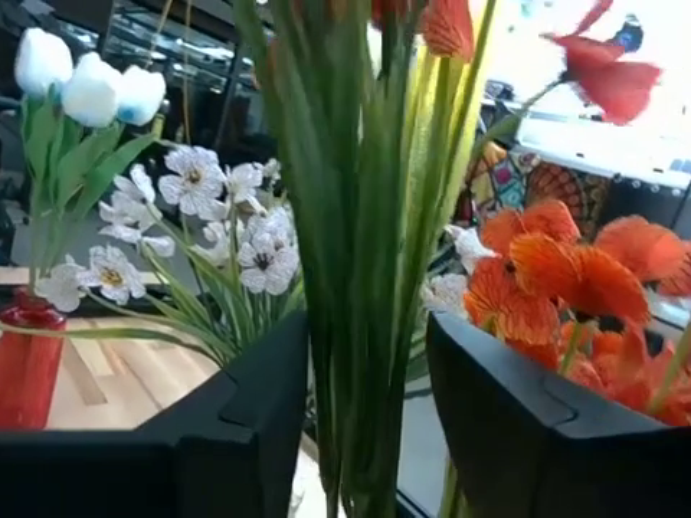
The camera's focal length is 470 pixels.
Seen from the camera, of the surface at 156,95 and the surface at 671,276 the further one is the surface at 156,95.
Straight-line distance, the surface at 156,95 to the surface at 598,209: 3956 mm.
The surface at 372,102 appears at a camera distance of 90 mm.
A string stretched from the surface at 372,102 to the surface at 383,48 would measure 10 mm.
In this photo, of the surface at 598,209 and the surface at 334,366, the more distant one is the surface at 598,209.
The depth of the surface at 366,498 is 108 mm.
